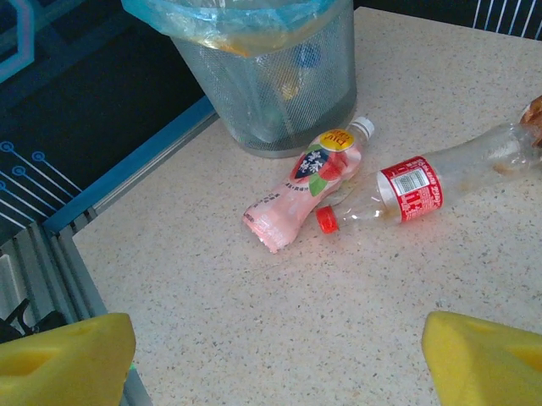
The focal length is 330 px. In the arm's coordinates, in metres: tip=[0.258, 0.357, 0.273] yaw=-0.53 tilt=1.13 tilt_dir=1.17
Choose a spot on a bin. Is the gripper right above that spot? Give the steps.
Bin: at (271, 84)
Going straight down, the gripper lands: below the image
Offset right in the image ≈ -0.036 m
Offset up in the image ≈ 0.314 m
Image right, in the arm's axes = (cos(yaw), sin(yaw)) = (cos(-0.53), sin(-0.53)) = (0.863, -0.506)
Image up, in the arm's axes = (-sin(yaw), cos(yaw)) = (0.506, 0.863)
Move = offset right × image right + offset up × image up = -0.036 × (0.863, -0.506) + 0.314 × (0.506, 0.863) = (0.128, 0.289) m
New position = tip + move = (0.258, 0.357) + (0.128, 0.289) = (0.386, 0.646) m
Length of the move = √(0.128² + 0.289²) = 0.316 m
Lined up (within 0.02 m)? 0.316 ≥ 0.02, so no
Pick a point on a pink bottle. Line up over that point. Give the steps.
Pink bottle: at (309, 186)
Going straight down, the gripper lands: below the image
Offset right in the image ≈ -0.014 m
Offset up in the image ≈ 0.219 m
Image right, in the arm's axes = (cos(yaw), sin(yaw)) = (cos(-0.53), sin(-0.53)) = (0.863, -0.506)
Image up, in the arm's axes = (-sin(yaw), cos(yaw)) = (0.506, 0.863)
Move = offset right × image right + offset up × image up = -0.014 × (0.863, -0.506) + 0.219 × (0.506, 0.863) = (0.099, 0.196) m
New position = tip + move = (0.258, 0.357) + (0.099, 0.196) = (0.357, 0.553) m
Length of the move = √(0.099² + 0.196²) = 0.220 m
Lined up to begin with (within 0.02 m)? 0.220 ≥ 0.02, so no
